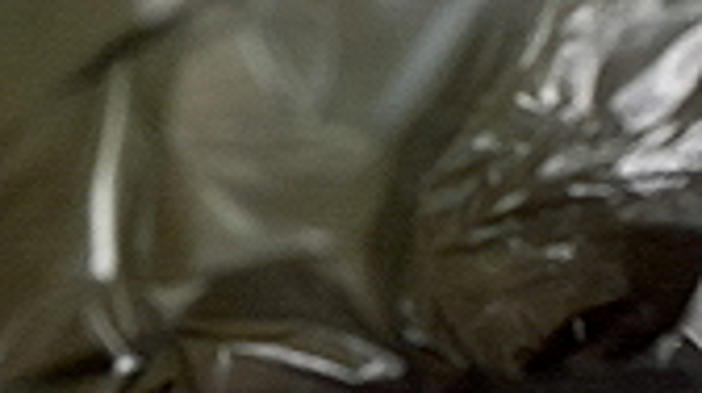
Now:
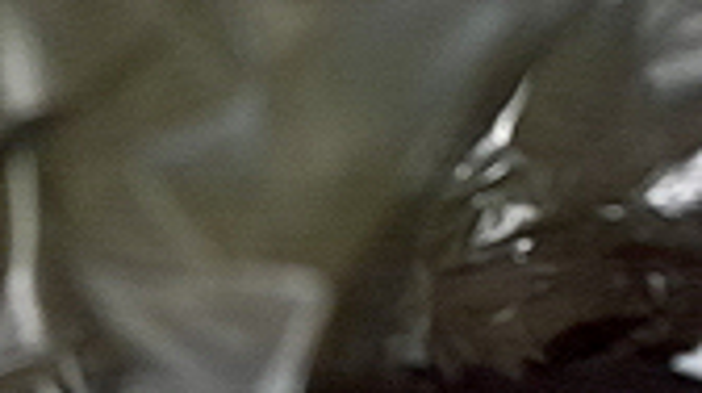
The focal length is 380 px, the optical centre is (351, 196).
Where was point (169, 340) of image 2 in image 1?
out of view
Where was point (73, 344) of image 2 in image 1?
out of view
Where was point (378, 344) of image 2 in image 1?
out of view
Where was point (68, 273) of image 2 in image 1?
out of view
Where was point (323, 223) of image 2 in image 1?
out of view
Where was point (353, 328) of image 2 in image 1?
out of view
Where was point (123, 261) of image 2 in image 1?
out of view
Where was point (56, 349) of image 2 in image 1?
out of view
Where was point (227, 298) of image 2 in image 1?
out of view
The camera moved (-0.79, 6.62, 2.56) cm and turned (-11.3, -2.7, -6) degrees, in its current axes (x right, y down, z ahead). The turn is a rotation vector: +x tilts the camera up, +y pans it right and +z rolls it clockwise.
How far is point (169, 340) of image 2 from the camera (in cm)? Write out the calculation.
Match in image 1: out of view, so can't triangulate
Depth ≈ 16.3 cm
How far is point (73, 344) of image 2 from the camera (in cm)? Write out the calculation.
Match in image 1: out of view, so can't triangulate
Depth ≈ 17.0 cm
